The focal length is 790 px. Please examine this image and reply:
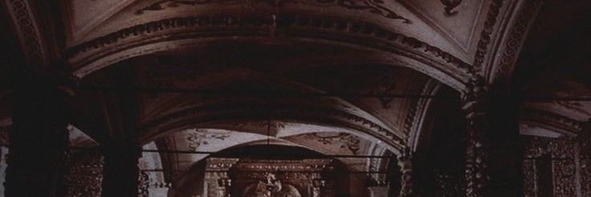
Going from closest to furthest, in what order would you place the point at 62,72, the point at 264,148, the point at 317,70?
the point at 62,72 → the point at 317,70 → the point at 264,148

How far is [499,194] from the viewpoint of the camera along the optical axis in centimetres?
813

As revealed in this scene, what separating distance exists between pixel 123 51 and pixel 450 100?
541 centimetres

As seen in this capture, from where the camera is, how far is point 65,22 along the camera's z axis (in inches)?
324

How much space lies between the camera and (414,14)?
853 centimetres

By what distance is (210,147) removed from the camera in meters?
17.4

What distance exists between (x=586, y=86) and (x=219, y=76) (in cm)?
520

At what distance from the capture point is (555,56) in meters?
8.31

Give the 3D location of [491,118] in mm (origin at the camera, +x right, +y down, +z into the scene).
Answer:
(2095, 214, 8398)

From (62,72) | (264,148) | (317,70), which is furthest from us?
(264,148)

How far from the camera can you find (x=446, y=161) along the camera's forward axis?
14.6 meters

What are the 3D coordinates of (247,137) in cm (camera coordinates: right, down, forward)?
(-103, 84, 1689)

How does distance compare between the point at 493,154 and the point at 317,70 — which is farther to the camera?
the point at 317,70

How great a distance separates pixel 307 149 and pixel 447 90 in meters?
6.58

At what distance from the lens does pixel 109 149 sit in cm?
1251

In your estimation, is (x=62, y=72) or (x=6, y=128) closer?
(x=62, y=72)

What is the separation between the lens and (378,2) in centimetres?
844

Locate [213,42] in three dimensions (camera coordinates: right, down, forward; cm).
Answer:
(-94, -65, 903)

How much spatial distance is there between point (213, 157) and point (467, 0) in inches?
415

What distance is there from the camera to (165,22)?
8.71 meters

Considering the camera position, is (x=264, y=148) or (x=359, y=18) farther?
(x=264, y=148)

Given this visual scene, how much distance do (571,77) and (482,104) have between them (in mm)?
2244

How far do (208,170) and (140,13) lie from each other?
9.64 metres
